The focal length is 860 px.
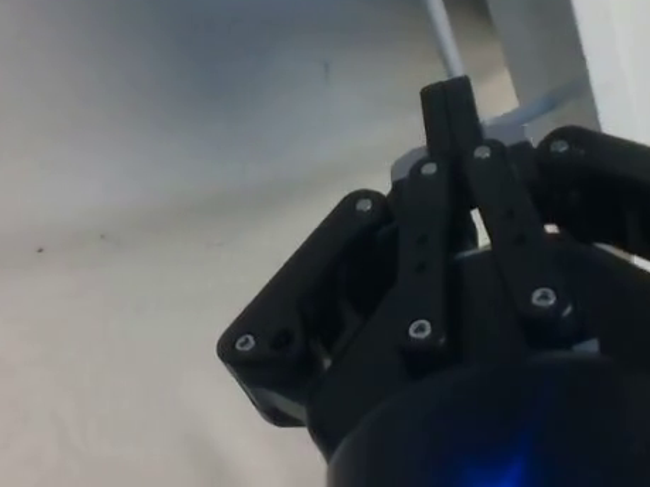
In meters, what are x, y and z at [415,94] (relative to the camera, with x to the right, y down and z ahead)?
(0.060, -0.099, 0.567)

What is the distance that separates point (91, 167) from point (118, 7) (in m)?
0.09

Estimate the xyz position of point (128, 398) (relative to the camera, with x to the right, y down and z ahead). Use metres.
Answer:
(-0.128, 0.101, 0.564)

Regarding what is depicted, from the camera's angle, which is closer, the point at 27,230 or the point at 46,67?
the point at 46,67

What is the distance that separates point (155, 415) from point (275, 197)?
0.17 m

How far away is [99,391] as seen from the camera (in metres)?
0.55

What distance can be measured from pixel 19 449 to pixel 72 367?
2.45 inches

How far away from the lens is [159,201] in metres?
0.51

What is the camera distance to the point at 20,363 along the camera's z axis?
516mm

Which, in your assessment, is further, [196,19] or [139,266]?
[139,266]

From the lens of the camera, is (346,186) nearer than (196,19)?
No

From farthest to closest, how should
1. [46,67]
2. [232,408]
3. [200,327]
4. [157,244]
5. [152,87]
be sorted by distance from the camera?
[232,408] → [200,327] → [157,244] → [152,87] → [46,67]

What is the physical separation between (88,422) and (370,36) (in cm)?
30.3

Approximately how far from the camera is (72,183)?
1.589 feet

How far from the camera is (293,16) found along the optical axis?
1.650ft

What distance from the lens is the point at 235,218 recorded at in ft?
1.78

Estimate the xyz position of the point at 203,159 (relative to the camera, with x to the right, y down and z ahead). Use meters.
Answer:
(-0.073, -0.050, 0.515)

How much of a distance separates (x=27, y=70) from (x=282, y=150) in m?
0.16

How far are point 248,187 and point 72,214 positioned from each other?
10.7cm

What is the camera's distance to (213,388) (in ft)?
1.95

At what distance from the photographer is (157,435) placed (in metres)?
0.59

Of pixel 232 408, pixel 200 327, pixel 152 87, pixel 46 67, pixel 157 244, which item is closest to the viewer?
pixel 46 67

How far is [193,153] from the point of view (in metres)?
0.51
